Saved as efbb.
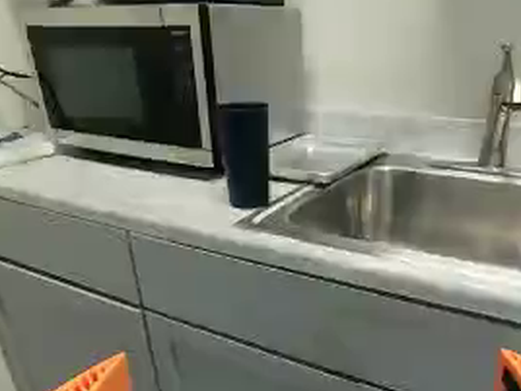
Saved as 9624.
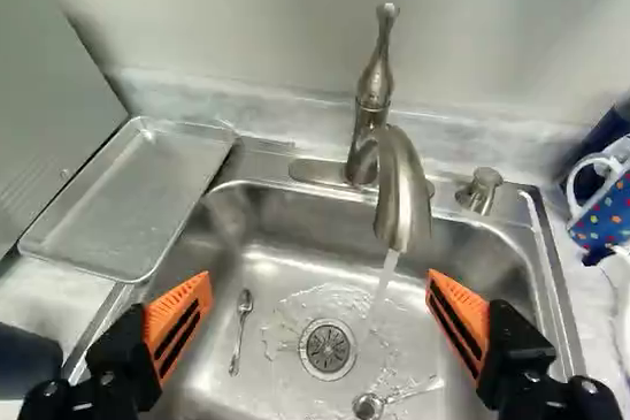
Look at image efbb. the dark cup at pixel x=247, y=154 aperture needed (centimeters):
8
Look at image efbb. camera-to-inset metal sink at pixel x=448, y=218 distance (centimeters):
94
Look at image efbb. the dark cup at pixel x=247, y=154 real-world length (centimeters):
16
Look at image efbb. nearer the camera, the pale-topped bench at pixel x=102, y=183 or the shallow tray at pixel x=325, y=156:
pale-topped bench
